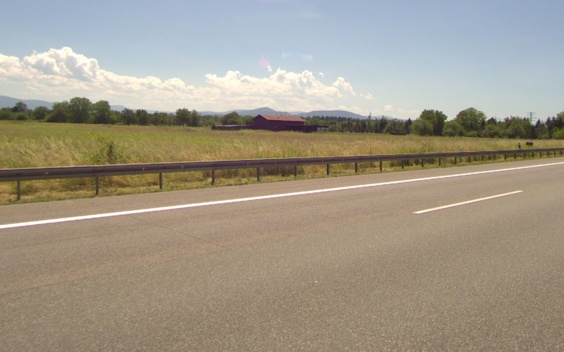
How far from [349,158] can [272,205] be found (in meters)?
10.2

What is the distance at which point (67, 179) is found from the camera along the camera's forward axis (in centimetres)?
1328

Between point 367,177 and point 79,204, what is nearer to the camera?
point 79,204

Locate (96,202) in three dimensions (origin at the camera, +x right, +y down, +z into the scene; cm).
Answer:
(-429, 60, 1005)

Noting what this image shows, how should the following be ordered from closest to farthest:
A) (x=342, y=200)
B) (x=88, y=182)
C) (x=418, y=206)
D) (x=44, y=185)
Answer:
(x=418, y=206) → (x=342, y=200) → (x=44, y=185) → (x=88, y=182)

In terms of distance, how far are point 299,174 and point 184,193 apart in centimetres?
690

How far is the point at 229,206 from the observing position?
974 cm

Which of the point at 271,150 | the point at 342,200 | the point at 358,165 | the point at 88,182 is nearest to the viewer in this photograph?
the point at 342,200

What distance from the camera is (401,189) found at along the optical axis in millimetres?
13127

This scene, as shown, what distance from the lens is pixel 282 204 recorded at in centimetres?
1005

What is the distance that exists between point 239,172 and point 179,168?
454 centimetres

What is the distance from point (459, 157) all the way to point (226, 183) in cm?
1821

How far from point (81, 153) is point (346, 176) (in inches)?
382

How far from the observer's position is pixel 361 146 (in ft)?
89.0

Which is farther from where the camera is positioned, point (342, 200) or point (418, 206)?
point (342, 200)

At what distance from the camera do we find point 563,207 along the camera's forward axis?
9.74 meters

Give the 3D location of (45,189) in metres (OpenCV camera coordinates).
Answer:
(-6.90, 0.39, 12.51)

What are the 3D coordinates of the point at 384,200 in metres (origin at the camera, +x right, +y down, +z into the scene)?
(2.46, 0.54, 10.87)

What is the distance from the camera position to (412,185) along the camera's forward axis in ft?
46.7

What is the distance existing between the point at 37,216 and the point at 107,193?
3.37 meters

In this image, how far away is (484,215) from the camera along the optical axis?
346 inches

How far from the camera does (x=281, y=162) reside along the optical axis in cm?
1658

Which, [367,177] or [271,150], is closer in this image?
[367,177]
